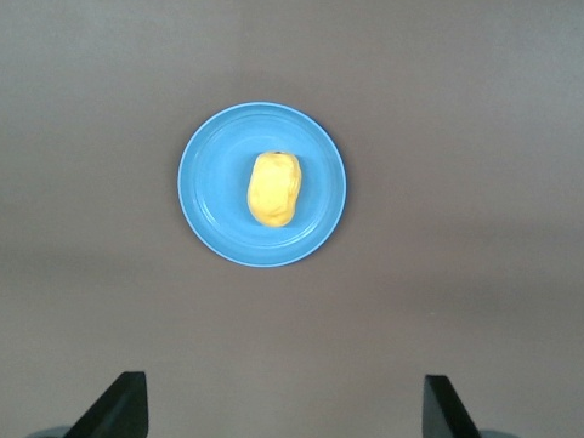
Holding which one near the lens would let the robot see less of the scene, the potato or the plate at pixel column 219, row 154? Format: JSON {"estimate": "the plate"}
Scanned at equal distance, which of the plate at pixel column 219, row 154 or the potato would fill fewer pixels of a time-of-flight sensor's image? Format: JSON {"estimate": "the potato"}
